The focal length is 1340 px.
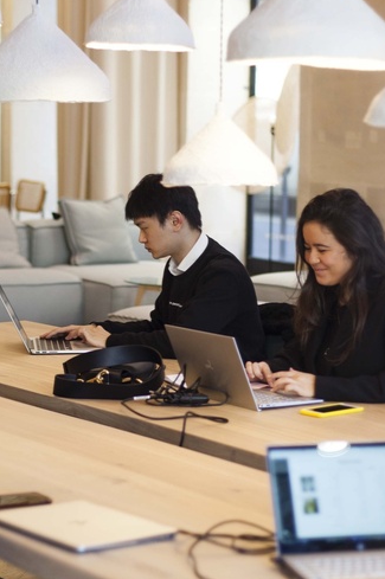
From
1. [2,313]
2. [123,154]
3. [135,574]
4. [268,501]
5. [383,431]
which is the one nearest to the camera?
[135,574]

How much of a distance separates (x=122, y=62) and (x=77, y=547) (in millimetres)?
8500

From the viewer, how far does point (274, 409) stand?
11.9 feet

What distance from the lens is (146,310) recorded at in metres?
7.85

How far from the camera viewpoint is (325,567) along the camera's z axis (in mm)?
2191

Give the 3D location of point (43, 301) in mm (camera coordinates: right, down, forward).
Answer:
(-992, 79, 8873)

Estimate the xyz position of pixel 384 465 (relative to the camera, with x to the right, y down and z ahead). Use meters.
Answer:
(0.33, 0.31, 2.33)

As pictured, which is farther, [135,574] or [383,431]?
[383,431]

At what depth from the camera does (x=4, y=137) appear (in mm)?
14109

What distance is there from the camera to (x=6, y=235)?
367 inches

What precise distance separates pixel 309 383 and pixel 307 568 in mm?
1526

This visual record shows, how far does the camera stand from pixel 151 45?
3.72 meters

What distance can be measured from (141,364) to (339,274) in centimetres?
62

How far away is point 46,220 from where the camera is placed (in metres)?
9.88

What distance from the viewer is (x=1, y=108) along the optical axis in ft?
46.6

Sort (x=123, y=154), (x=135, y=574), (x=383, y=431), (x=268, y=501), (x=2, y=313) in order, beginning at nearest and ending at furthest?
(x=135, y=574) → (x=268, y=501) → (x=383, y=431) → (x=2, y=313) → (x=123, y=154)

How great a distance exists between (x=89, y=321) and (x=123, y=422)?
18.6ft

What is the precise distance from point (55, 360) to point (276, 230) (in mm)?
6711

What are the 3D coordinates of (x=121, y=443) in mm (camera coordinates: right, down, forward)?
(-169, 366, 3171)

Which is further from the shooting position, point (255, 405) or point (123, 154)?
point (123, 154)

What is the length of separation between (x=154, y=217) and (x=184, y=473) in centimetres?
159

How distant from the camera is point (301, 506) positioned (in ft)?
7.47

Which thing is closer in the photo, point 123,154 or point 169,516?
point 169,516
